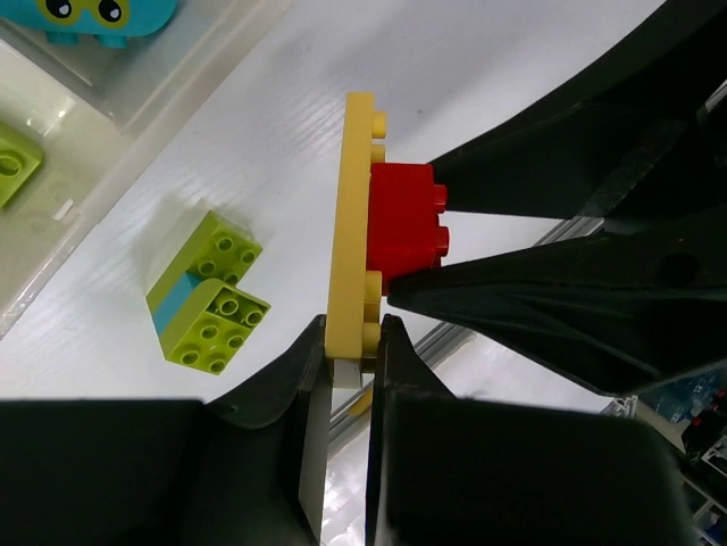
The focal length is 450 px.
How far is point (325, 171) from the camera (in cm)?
27.3
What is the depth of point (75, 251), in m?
0.221
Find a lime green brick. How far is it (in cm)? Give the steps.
Pixel: (218, 317)
Endpoints: (182, 364), (238, 290)
Size in pixels = sqrt((238 - 182)**2 + (364 - 290)**2) = 93 px
Real size ~ 4.5 cm
Distance from the camera = focal length * real size / size in pixels = 450 * 4.5 / 93 = 21.8 cm
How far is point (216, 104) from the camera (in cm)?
22.2
